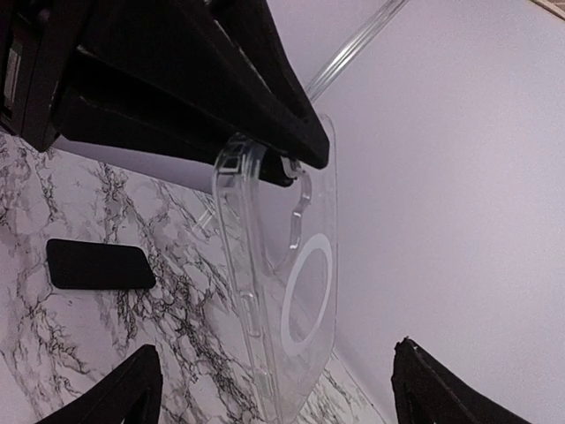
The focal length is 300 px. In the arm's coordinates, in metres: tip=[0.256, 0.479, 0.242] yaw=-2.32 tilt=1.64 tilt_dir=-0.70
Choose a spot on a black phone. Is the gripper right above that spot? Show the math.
Black phone: pixel (81, 265)
Spot straight below the gripper: below the picture
Gap right in the picture ~ -0.124 m
Gap up in the picture ~ 0.200 m
Picture right, in the arm's axes = (cos(yaw), sin(yaw)) = (cos(-2.32), sin(-2.32)) = (-0.681, -0.732)
Picture up, in the arm's axes = (-sin(yaw), cos(yaw)) = (0.732, -0.681)
Move = gap right * picture right + gap up * picture up = -0.124 * (-0.681, -0.732) + 0.200 * (0.732, -0.681) = (0.231, -0.045) m
Goal = tip + move = (0.256, 0.479) + (0.231, -0.045) = (0.487, 0.434) m
Length of the move = sqrt(0.231**2 + (-0.045)**2) = 0.235 m
Lined up (within 0.02 m)? 0.235 >= 0.02, so no
